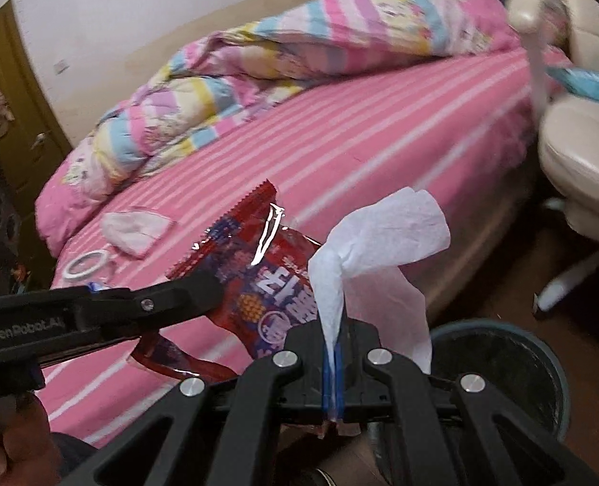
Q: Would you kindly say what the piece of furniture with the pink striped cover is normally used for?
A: It is a bed, which is normally used for sleeping or resting.
Q: Can you tell how far the white cloth at <138, 227> is from the camera (metres)? A rough figure will do. Just the number.
A: 0.47
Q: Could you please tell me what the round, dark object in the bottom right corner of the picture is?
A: It looks like a round, dark bin with an open top.
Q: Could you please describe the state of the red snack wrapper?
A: Torn open and crumpled
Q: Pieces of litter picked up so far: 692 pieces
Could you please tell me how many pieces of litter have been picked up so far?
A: So far, 692 pieces of litter have been picked up.
